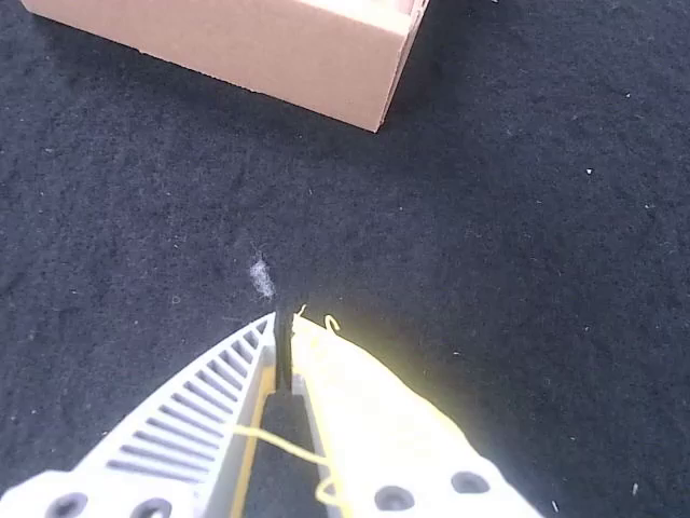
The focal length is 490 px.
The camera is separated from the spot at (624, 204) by 19.5 cm.
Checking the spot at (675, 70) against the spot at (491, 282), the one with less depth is the spot at (491, 282).
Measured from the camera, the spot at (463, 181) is 19.4 cm away.
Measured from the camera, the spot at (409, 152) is 19.7 cm away.
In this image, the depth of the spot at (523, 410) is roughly 16.6 cm.
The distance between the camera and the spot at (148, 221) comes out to 17.8 cm.
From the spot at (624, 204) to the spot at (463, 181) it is 6.5 cm.
